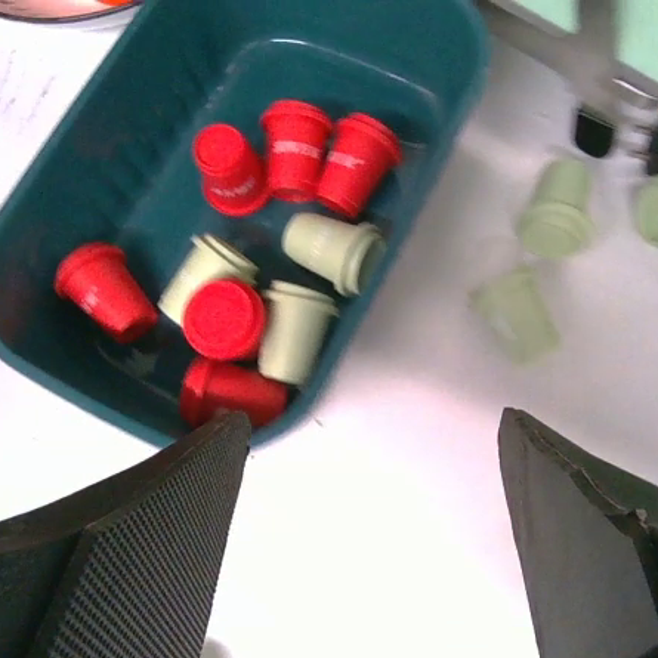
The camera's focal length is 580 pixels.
Sweeping sideways from the photo's centre, which direction gets you to the edge without ever passing the basket located at (466, 89), right or left? Return JSON.
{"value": "left"}
Is a small leftward camera yaw a good way to centre the basket located at (466, 89)? Return JSON.
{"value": "no"}
Would taping a card over the left half of the image leave the capsules located at (225, 318) mostly uncovered? Return JSON.
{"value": "no"}
